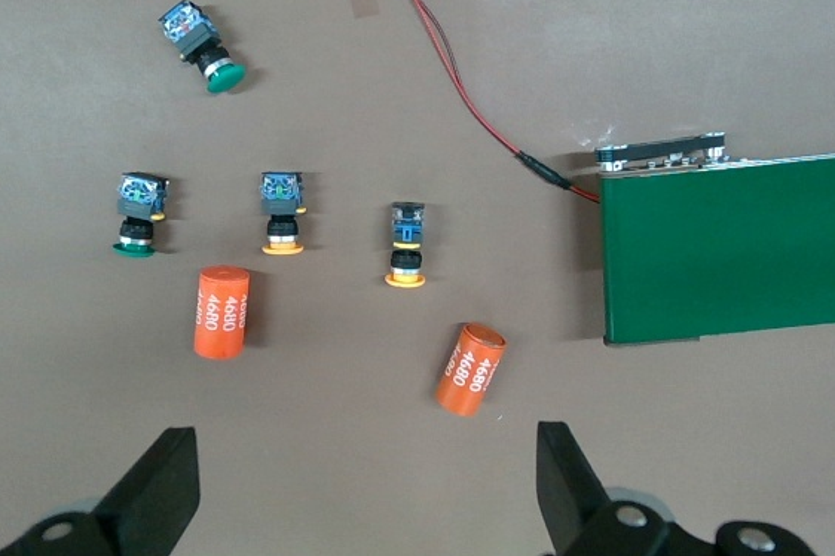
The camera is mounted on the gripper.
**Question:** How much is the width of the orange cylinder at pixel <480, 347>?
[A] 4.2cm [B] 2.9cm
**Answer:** [A]

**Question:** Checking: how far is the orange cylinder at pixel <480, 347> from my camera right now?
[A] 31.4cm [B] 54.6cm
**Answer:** [B]

